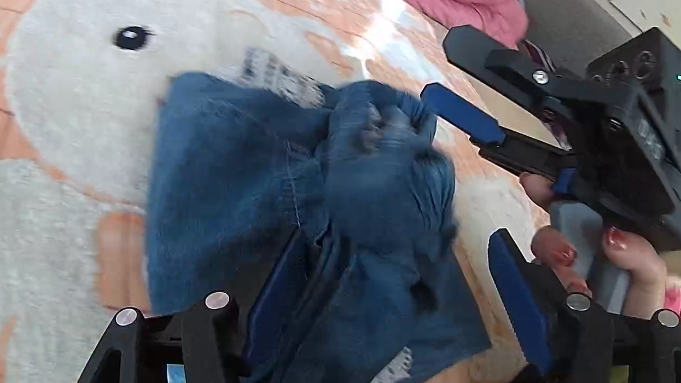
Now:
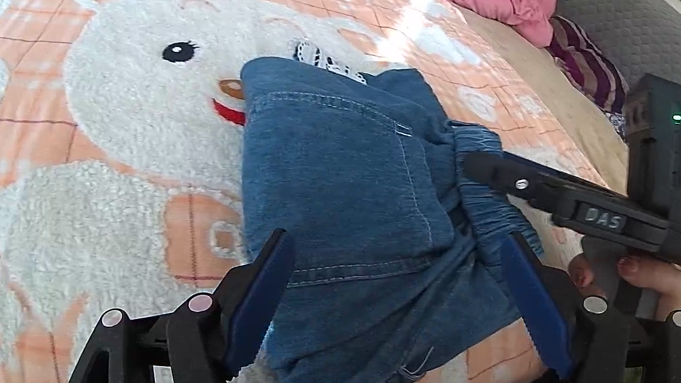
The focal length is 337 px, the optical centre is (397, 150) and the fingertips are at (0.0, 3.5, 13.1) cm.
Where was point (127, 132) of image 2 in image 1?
[64, 130]
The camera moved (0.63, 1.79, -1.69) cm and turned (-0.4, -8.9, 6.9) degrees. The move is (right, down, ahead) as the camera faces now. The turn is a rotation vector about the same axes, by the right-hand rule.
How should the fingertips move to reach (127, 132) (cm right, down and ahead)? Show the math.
Same point in image 1: (64, 130)
Lens distortion: too large to triangulate
Depth ≈ 14.3 cm
Right of the camera ≈ -15.1 cm
Down from the camera ≈ -1.0 cm
From the fingertips = (right, down, depth) - fingertips = (-15.1, -1.0, 14.3) - (0.0, 3.5, 13.1) = (-15.1, -4.5, 1.2) cm
Between the fingers? no
